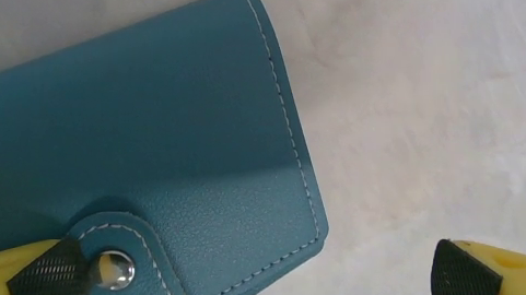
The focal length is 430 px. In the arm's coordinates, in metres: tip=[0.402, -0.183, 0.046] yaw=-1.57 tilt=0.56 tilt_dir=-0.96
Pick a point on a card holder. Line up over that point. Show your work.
Card holder: pixel (127, 143)
Going straight down, the gripper lands at: (232, 240)
Gap right in the image ≈ -0.023 m
Gap up in the image ≈ 0.027 m
Image right, in the arm's axes = (cos(yaw), sin(yaw)) = (cos(-1.57), sin(-1.57)) = (0.001, -1.000)
Image up, in the arm's axes = (-sin(yaw), cos(yaw)) = (1.000, 0.001)
Move = gap right · image right + gap up · image up = -0.023 · (0.001, -1.000) + 0.027 · (1.000, 0.001) = (0.027, 0.023) m
Goal = tip + move = (0.402, -0.183) + (0.027, 0.023) = (0.429, -0.160) m
Distance to move = √(0.027² + 0.023²) = 0.035 m
Lined up before moving (within 0.02 m)? 0.035 ≥ 0.02, so no
